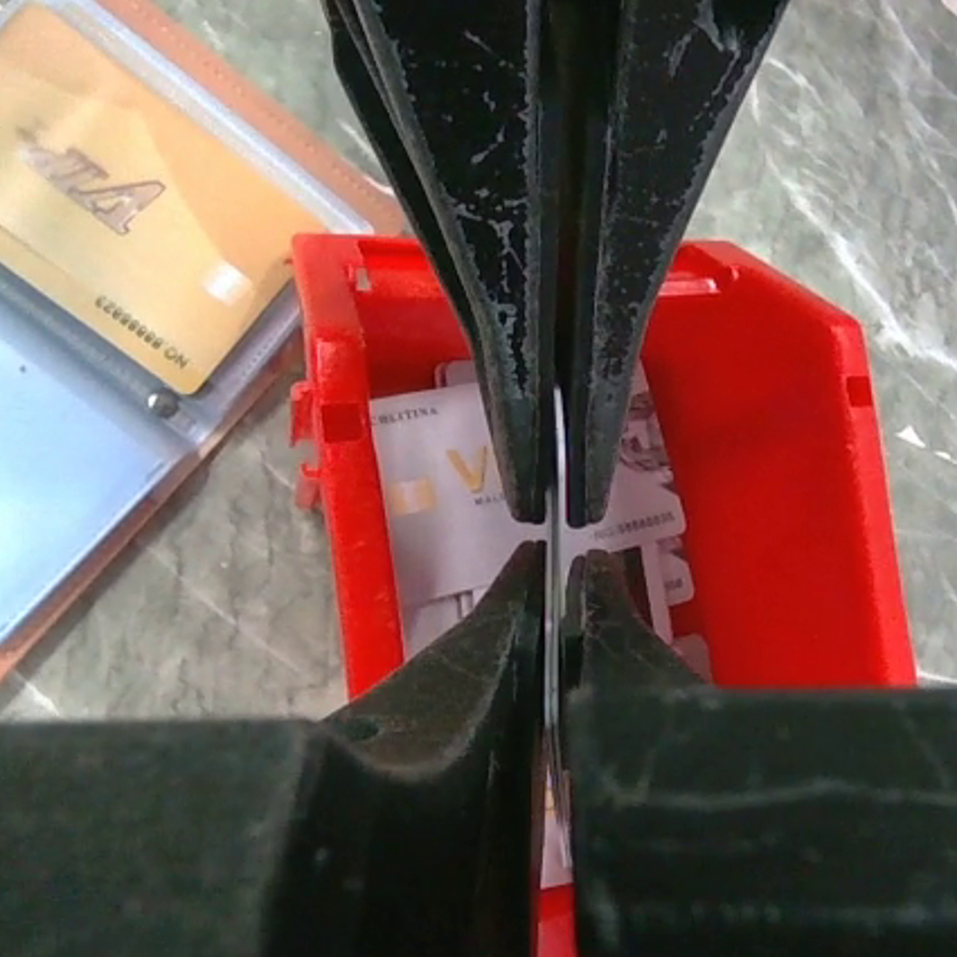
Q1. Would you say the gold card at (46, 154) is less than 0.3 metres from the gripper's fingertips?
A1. yep

